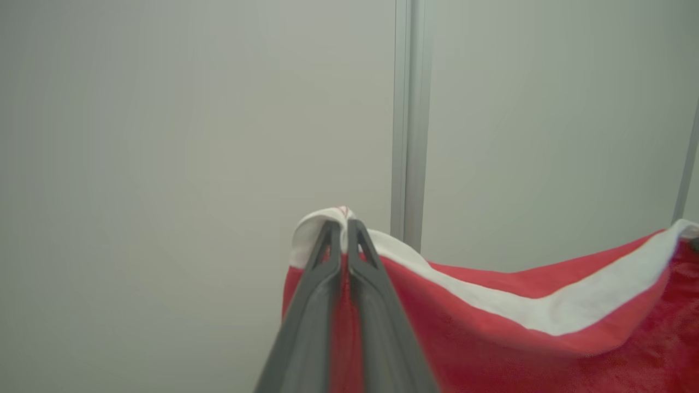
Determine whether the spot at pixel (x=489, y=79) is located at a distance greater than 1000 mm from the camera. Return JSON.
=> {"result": false}
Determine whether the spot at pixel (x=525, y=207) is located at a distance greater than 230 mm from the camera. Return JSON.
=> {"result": true}
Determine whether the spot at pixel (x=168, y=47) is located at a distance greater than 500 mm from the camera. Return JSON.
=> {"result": false}
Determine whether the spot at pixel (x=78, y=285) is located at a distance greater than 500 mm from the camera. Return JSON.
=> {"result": false}
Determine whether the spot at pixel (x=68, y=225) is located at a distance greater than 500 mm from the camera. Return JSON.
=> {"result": false}
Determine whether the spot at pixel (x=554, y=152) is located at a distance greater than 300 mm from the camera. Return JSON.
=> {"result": true}
